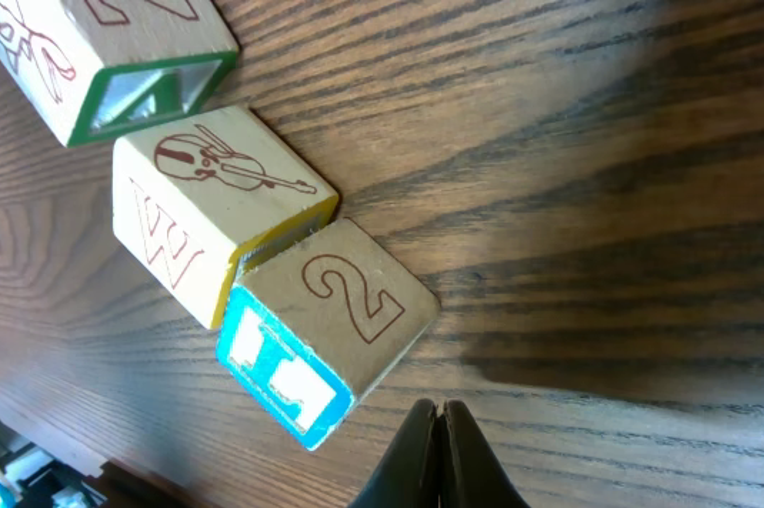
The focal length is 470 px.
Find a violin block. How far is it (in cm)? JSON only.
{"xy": [220, 197], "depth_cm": 8.4}
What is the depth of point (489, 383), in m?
0.106
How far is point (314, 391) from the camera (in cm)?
8.2
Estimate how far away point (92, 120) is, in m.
0.089
